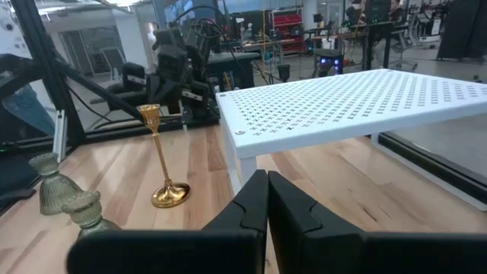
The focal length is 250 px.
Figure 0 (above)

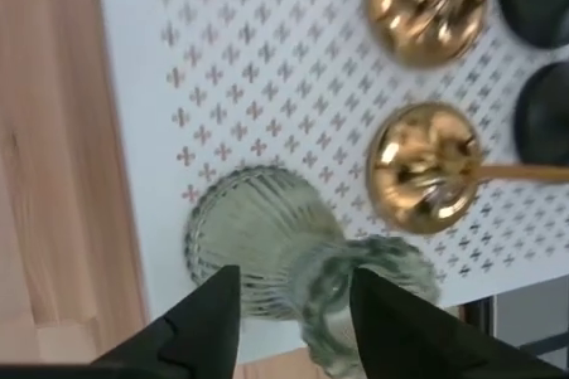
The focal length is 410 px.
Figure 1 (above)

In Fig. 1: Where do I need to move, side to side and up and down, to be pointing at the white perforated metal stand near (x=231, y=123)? left: 2.2 cm; up: 3.0 cm
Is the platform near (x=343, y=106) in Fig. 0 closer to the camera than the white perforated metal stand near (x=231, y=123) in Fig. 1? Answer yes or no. no
